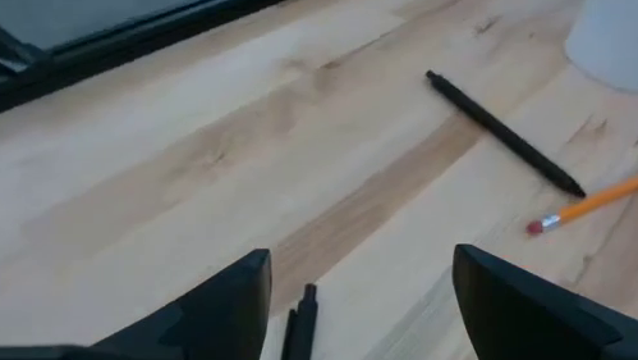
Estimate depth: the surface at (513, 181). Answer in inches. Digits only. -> 10.9
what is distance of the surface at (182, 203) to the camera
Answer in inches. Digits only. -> 9.7
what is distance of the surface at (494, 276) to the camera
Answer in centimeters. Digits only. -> 8.5
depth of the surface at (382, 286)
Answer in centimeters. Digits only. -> 22.2
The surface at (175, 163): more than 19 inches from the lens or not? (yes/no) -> no
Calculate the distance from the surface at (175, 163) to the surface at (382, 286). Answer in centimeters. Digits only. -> 14.8
